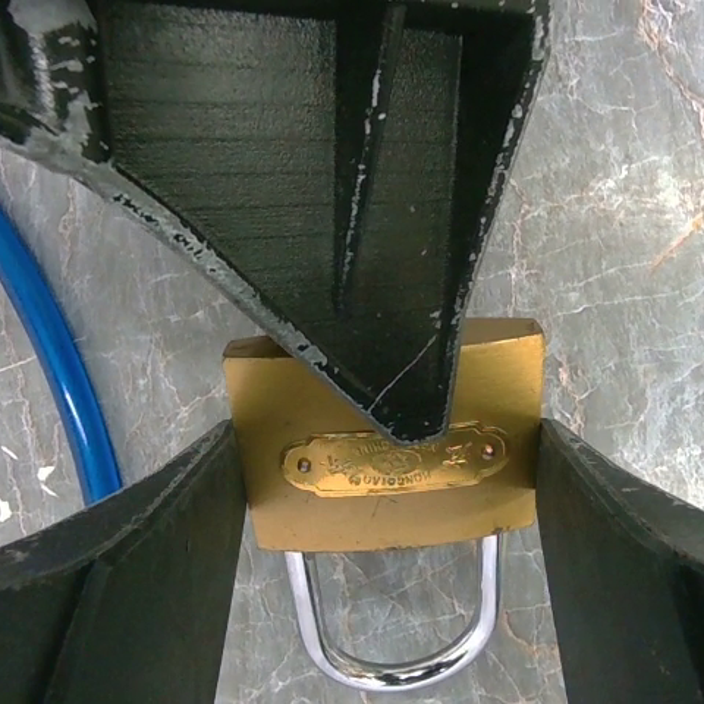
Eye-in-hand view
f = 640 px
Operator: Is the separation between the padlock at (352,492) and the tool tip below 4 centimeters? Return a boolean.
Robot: true
